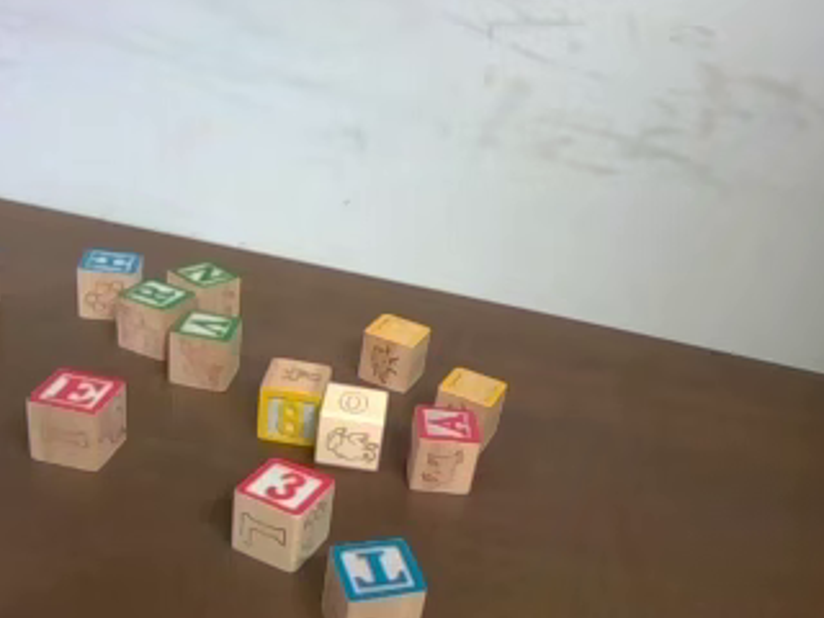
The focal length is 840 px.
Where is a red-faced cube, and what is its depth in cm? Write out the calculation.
Location: (75, 405)
Edge pixels: (75, 372), (75, 467)
Apparent size = 467 - 372 = 95 px
Actual size ≈ 4.2 cm
Depth = focal length · actual size / apparent size = 840 · 4.2 / 95 = 37.1 cm
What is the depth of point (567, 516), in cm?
41.7
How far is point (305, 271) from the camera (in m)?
0.596
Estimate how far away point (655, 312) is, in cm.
62.9
